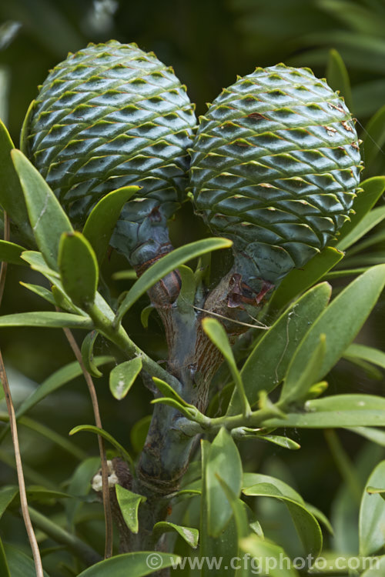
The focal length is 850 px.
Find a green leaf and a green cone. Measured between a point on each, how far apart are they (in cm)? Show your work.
Green leaf: at (279, 345), depth ~ 31.3 cm
Green cone: at (113, 135), depth ~ 32.2 cm
Gap in the image plane ~ 10.1 cm
Depth gap = 32.2 - 31.3 = 0.9 cm
Distance = sqrt(gap in the image plane**2 + depth gap**2) = sqrt(10.1**2 + 0.9**2) = 10.1 cm
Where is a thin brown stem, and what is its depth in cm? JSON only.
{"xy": [100, 444], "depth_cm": 35.6}
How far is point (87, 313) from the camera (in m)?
0.289
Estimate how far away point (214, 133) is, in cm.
31.9
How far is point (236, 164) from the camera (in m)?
0.313
